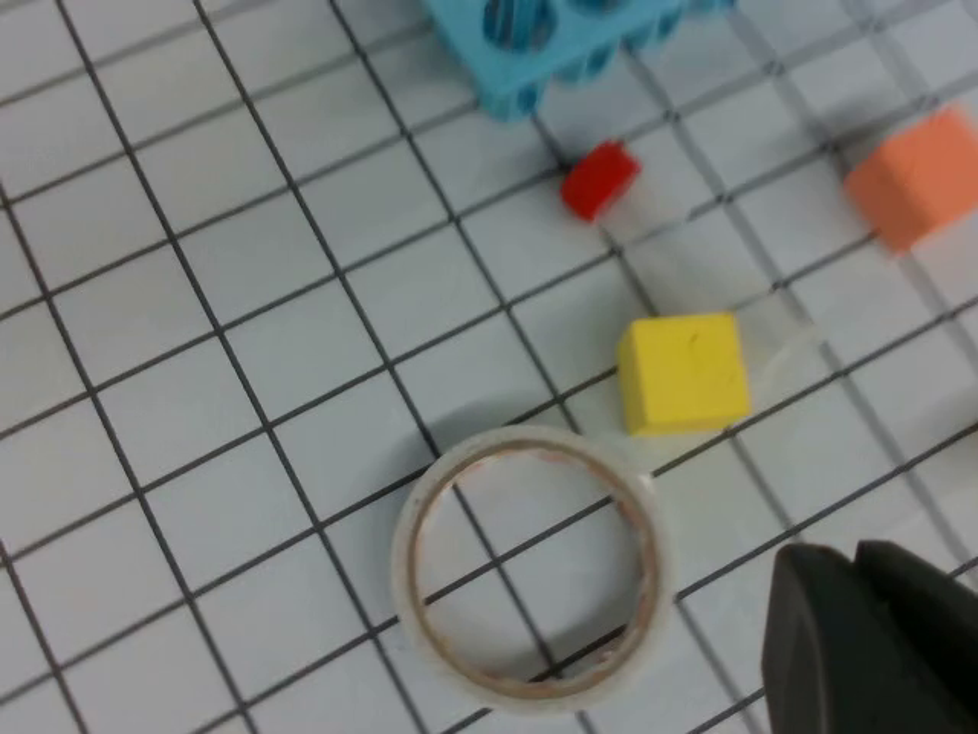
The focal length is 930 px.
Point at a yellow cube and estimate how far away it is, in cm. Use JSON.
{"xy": [680, 363], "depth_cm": 31.1}
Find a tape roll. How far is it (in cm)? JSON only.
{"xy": [552, 696], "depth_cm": 30.1}
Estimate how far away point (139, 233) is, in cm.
34.8
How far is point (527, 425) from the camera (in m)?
0.330
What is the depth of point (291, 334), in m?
0.340
